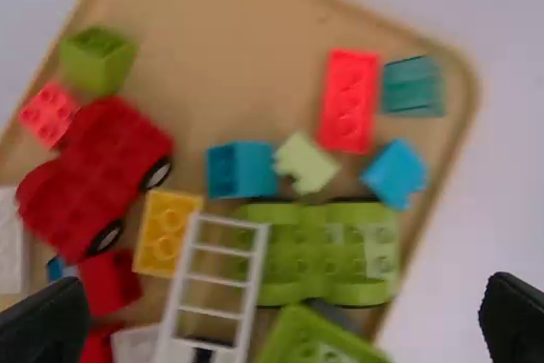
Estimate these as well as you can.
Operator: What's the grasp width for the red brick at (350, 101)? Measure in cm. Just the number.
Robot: 3.3
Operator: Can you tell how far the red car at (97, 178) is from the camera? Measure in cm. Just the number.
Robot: 24.1
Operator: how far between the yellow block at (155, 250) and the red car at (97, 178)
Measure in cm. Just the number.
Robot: 5.5
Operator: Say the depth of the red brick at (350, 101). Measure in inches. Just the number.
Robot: 9.9
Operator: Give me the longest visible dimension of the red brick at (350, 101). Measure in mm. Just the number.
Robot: 65
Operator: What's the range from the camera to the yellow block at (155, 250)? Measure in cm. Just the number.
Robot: 23.5
